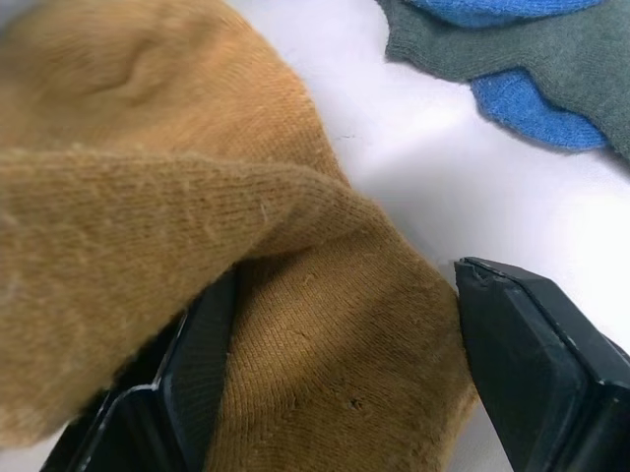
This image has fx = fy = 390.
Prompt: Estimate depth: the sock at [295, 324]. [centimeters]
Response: 9 cm

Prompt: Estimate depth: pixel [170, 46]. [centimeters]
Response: 12 cm

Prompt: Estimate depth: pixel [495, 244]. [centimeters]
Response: 11 cm

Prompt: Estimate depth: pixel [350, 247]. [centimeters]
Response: 9 cm

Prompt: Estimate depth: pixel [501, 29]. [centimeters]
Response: 13 cm

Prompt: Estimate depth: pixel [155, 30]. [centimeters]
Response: 12 cm

